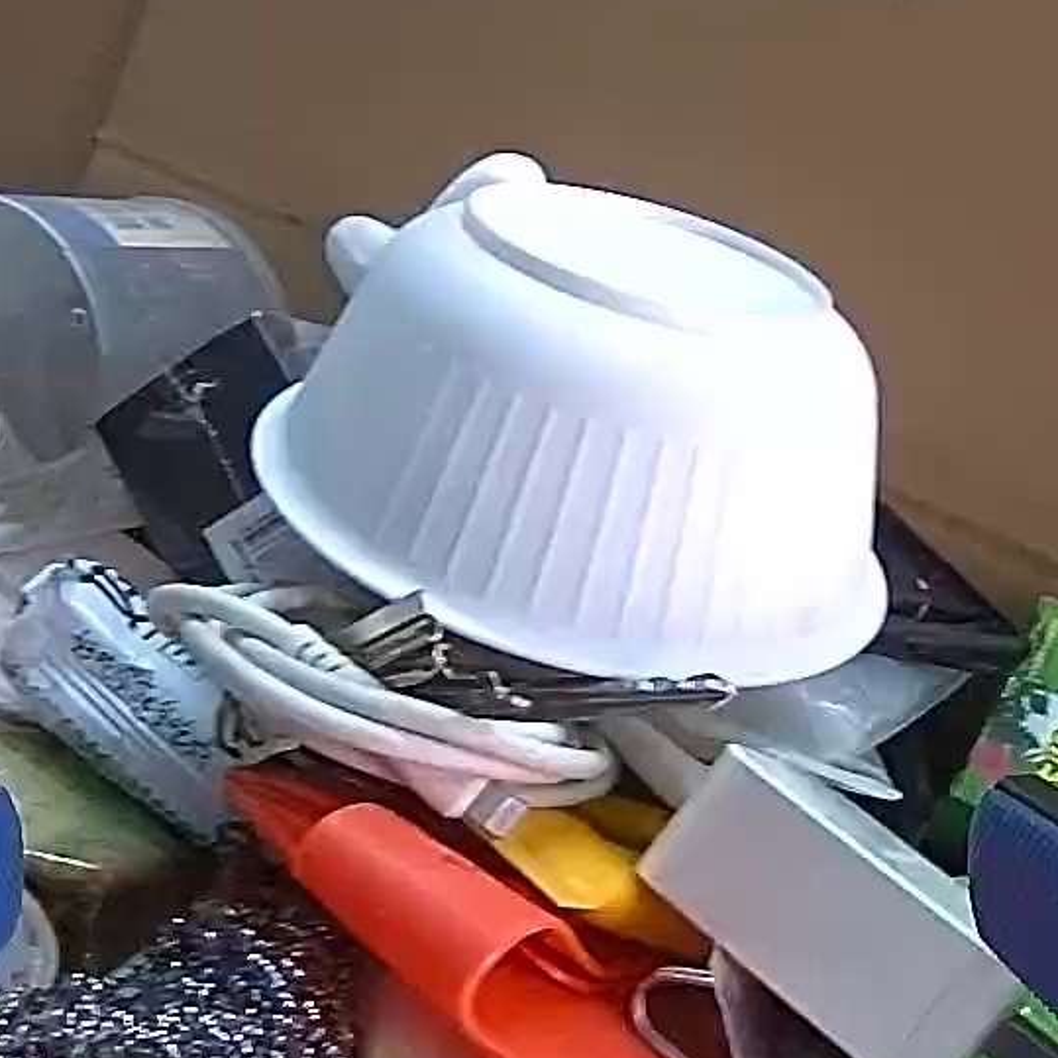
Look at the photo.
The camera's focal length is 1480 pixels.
the depth at the white bowl at (x=587, y=424)? Measure in centimeters. Round it. Write numbers in words. Twenty-two centimetres.
I'm about to grab the white bowl at (x=587, y=424). How wide is it? Measure in centimeters. Round it. Write numbers in words. Nine centimetres.
